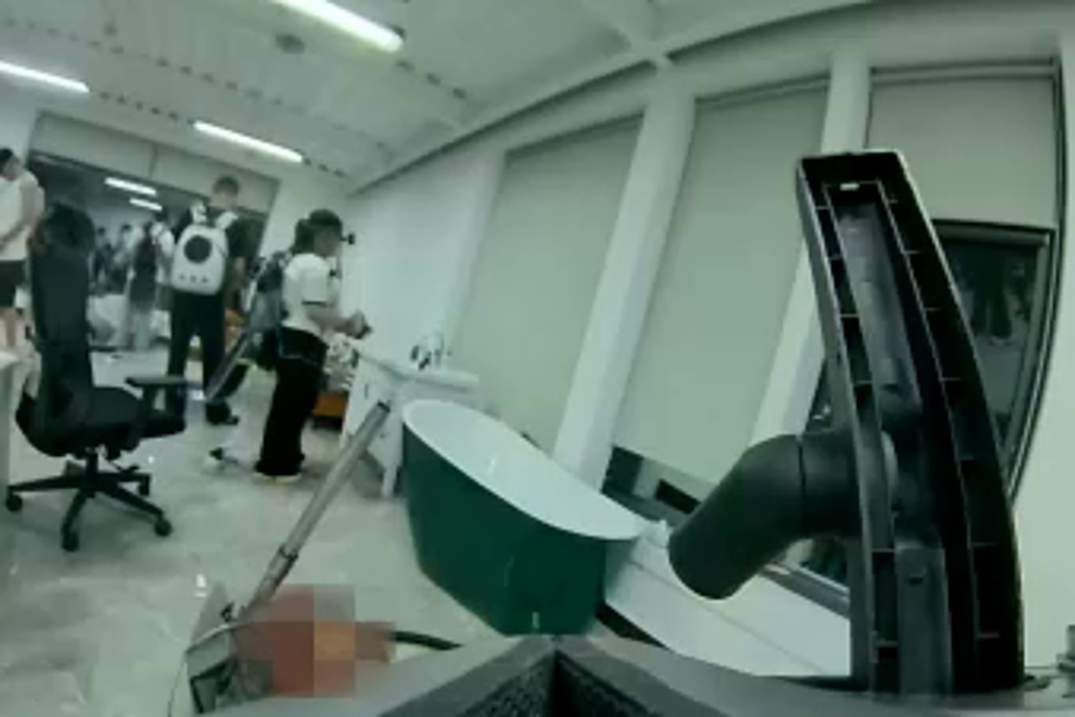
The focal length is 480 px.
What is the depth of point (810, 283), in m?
1.551
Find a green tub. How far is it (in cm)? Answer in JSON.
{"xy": [524, 540], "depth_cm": 162.1}
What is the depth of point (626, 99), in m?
2.478
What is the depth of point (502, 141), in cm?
338.2
